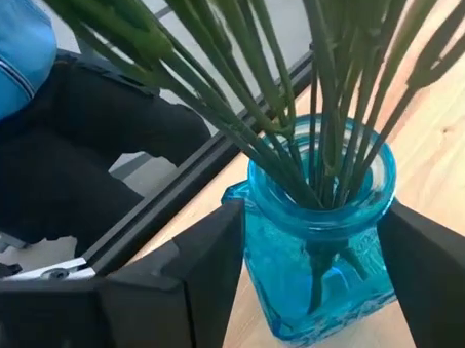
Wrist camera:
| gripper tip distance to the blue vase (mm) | 12 |
